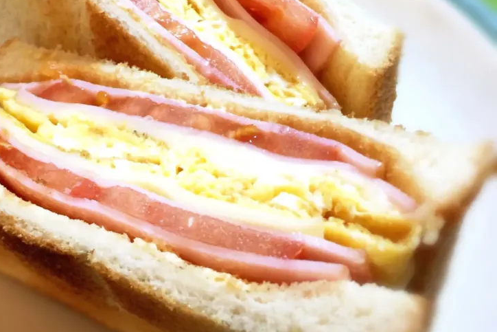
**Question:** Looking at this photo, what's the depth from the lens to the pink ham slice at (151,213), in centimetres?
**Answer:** 19.1 centimetres.

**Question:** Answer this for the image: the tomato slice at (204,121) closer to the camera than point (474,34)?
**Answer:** Yes.

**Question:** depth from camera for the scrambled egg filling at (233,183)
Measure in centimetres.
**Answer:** 19.3 centimetres.

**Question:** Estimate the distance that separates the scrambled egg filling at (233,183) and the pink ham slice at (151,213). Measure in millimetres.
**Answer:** 17 millimetres.

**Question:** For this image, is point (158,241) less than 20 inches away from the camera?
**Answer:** Yes.

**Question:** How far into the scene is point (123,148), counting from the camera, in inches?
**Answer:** 7.9 inches.

